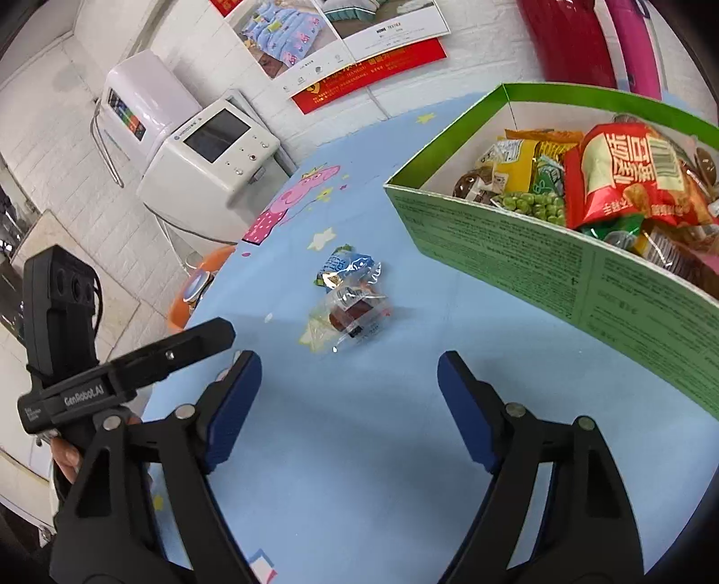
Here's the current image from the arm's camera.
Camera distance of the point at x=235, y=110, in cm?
approx. 57.5 centimetres
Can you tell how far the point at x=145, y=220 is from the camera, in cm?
approx. 79.8 centimetres
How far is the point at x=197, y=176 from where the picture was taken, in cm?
approx. 52.5 centimetres
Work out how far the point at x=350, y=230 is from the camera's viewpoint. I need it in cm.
approx. 30.2 centimetres
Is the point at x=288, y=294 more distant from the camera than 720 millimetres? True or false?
false
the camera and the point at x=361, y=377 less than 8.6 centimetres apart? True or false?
false
